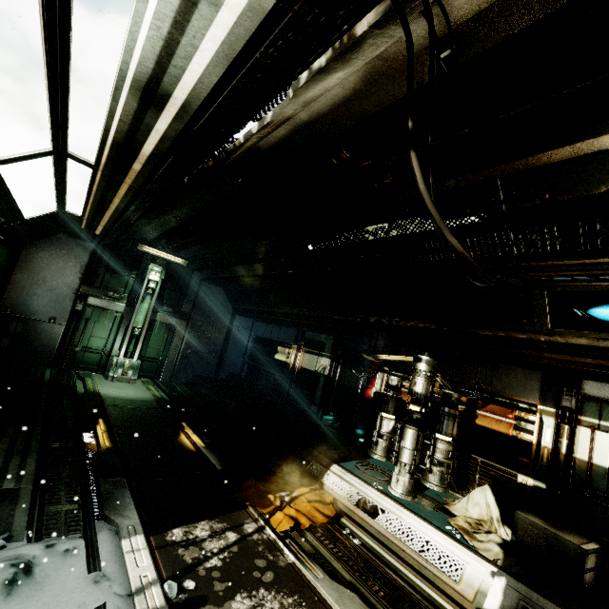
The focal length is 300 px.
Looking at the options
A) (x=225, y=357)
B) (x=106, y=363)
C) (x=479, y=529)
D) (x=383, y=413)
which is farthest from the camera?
(x=225, y=357)

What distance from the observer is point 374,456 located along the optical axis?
18.4 ft

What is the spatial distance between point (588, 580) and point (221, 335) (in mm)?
11510

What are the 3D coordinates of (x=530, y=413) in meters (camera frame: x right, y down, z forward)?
(4.01, 1.93, 5.41)

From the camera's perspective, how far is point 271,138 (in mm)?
3555

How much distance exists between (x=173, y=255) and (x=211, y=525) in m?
8.90

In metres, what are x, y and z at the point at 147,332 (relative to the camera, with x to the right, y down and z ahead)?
(-5.64, 1.01, 10.97)

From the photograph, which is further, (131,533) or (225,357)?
(225,357)

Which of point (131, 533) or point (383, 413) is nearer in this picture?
point (131, 533)

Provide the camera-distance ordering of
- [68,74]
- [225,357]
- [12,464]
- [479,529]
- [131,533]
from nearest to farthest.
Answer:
1. [68,74]
2. [131,533]
3. [12,464]
4. [479,529]
5. [225,357]

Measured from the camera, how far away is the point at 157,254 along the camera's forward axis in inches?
415

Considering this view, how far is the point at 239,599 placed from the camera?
289 cm

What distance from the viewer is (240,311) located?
40.9ft

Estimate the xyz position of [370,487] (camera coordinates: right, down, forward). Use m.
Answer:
(1.13, 3.14, 5.22)

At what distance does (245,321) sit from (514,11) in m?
12.3

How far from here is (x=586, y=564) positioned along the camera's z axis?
367 centimetres

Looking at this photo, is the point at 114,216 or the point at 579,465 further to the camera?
the point at 114,216

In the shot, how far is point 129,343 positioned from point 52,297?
256cm

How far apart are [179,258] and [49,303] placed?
3985mm

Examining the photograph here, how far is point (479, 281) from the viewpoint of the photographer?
457 centimetres

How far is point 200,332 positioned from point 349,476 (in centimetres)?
847

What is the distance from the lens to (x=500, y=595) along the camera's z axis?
350cm

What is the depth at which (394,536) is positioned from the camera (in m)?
4.43
